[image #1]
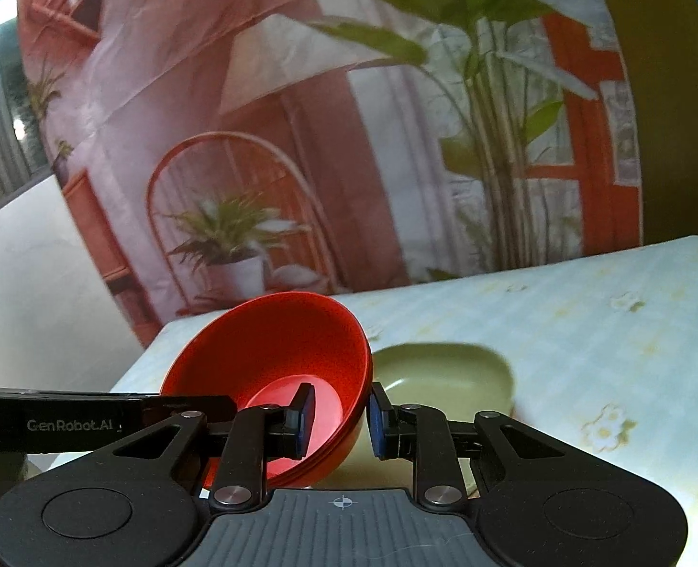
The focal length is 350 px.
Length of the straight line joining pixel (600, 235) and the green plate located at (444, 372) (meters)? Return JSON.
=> {"value_m": 0.357}
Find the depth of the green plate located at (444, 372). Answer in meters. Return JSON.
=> {"value_m": 0.284}
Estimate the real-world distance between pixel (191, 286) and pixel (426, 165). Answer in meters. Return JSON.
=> {"value_m": 0.568}
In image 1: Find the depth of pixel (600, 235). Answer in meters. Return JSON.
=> {"value_m": 0.430}
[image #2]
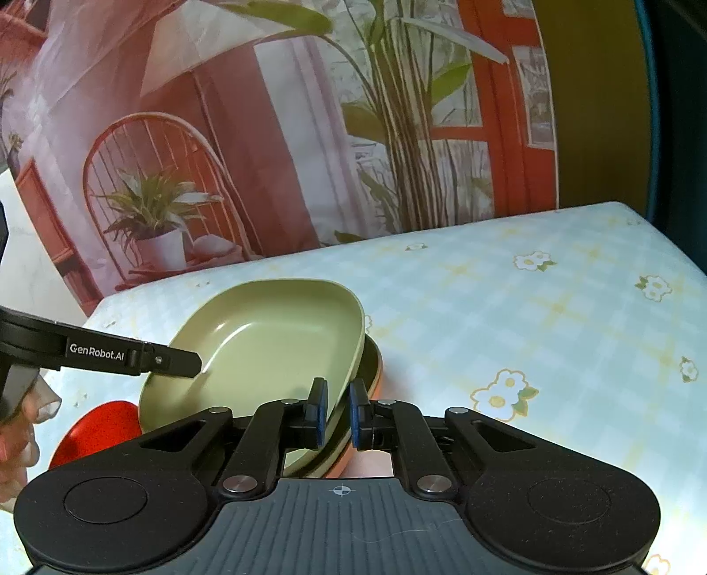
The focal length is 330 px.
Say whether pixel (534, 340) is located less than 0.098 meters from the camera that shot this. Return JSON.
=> {"value": false}
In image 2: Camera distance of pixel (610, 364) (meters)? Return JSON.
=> {"value_m": 0.175}
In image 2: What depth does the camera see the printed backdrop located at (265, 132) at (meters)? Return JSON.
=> {"value_m": 0.438}
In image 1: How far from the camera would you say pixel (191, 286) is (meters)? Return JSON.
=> {"value_m": 0.760}
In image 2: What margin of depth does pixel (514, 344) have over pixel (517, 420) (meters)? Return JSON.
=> {"value_m": 0.047}
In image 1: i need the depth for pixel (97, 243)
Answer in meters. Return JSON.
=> {"value_m": 0.800}
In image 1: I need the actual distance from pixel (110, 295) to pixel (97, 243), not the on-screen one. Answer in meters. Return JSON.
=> {"value_m": 0.184}
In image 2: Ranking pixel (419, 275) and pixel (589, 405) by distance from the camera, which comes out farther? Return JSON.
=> {"value": "pixel (419, 275)"}
